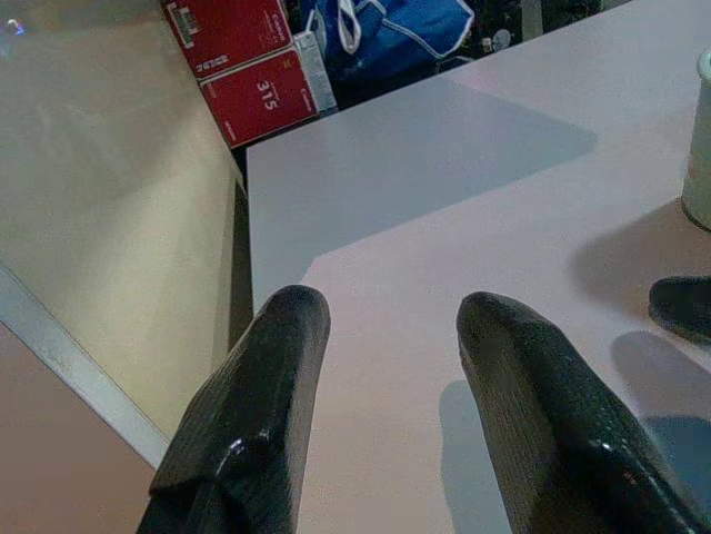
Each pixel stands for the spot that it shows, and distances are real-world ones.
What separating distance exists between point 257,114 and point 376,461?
623mm

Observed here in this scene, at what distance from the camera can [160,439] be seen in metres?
0.216

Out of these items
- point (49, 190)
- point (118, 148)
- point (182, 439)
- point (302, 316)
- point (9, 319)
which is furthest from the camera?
point (118, 148)

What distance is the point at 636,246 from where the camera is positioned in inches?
9.91

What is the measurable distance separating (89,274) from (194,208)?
0.215 metres

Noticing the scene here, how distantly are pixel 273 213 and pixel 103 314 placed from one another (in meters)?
0.249

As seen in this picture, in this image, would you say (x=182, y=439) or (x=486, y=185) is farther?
(x=486, y=185)

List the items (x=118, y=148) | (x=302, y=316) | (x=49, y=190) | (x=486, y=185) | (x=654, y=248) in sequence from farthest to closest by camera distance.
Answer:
(x=486, y=185) > (x=118, y=148) > (x=654, y=248) > (x=49, y=190) > (x=302, y=316)

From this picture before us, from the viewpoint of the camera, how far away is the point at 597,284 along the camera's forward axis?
239mm

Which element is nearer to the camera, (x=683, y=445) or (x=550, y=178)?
(x=683, y=445)

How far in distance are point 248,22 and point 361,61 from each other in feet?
0.630

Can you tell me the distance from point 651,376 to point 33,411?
9.62 inches

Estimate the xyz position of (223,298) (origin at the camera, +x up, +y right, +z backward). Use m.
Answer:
(-0.028, -0.118, -0.394)

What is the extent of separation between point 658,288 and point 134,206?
30.3 centimetres

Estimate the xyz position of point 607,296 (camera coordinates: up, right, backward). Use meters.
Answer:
(-0.015, 0.126, -0.229)

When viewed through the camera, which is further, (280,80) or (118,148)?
(280,80)

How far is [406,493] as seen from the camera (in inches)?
7.11

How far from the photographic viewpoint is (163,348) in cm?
25.5

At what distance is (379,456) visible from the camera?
0.648 feet

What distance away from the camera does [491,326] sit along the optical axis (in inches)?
3.34

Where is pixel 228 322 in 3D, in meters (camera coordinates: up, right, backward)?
(-0.047, -0.110, -0.382)

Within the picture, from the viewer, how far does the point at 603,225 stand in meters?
0.276

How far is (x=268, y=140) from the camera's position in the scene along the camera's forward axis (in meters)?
0.660
